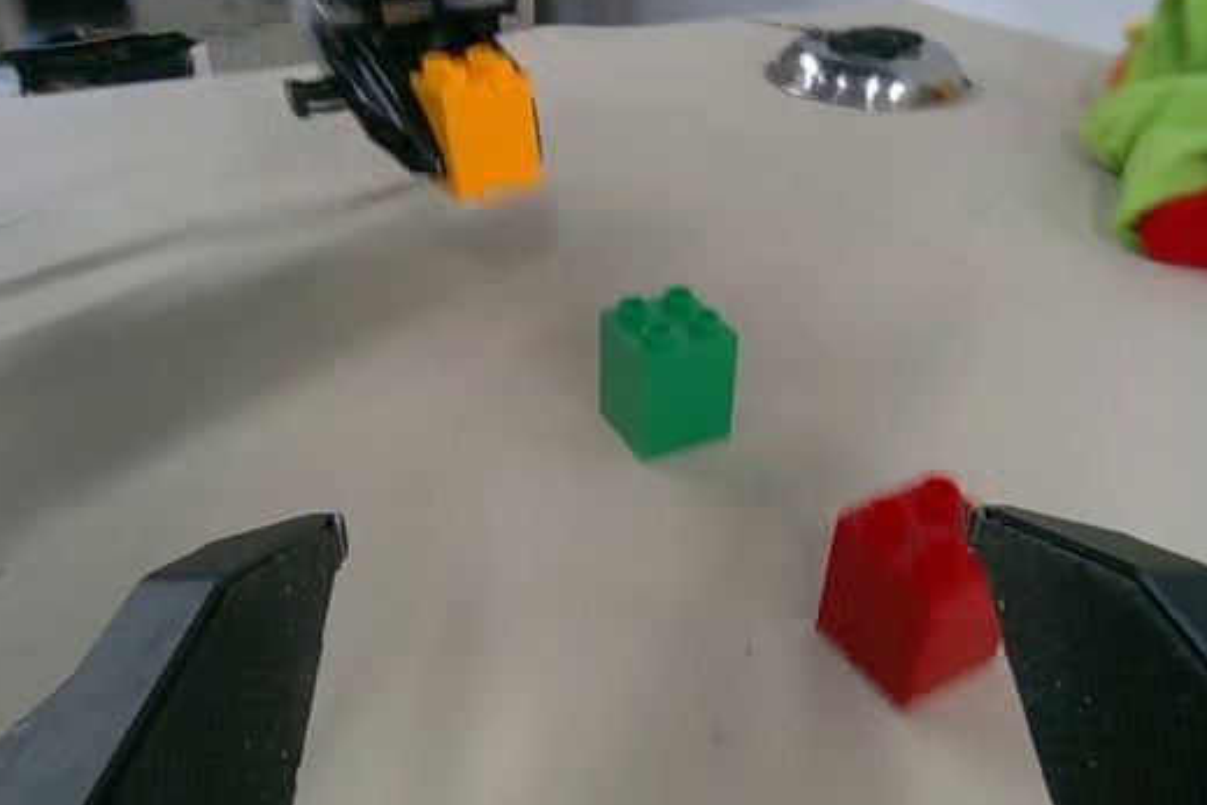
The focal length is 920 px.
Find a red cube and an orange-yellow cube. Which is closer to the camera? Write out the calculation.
Red cube: pixel (908, 608), depth ≈ 19.8 cm
Orange-yellow cube: pixel (475, 96), depth ≈ 33.3 cm
Comparison: 19.8 < 33.3
Closer: red cube
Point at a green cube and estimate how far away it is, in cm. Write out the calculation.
Location: (670, 352)
Endpoints: (669, 289), (669, 452)
Size in pixels = 452 - 289 = 163 px
Actual size ≈ 5.0 cm
Depth = focal length × actual size / size in pixels = 920 × 5.0 / 163 = 28.2 cm
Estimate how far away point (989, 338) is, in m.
0.348
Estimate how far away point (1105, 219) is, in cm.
44.6
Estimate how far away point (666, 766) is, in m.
0.196
